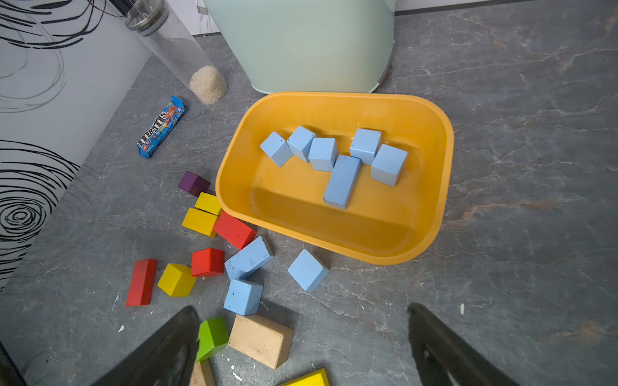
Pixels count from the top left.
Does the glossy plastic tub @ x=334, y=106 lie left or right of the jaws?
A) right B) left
A)
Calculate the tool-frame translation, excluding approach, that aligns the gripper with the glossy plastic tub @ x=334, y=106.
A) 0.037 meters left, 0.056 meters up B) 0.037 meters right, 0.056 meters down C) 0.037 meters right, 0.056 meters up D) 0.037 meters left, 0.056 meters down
C)
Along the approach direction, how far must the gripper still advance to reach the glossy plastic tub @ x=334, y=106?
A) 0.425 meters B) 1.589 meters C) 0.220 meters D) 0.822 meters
C)
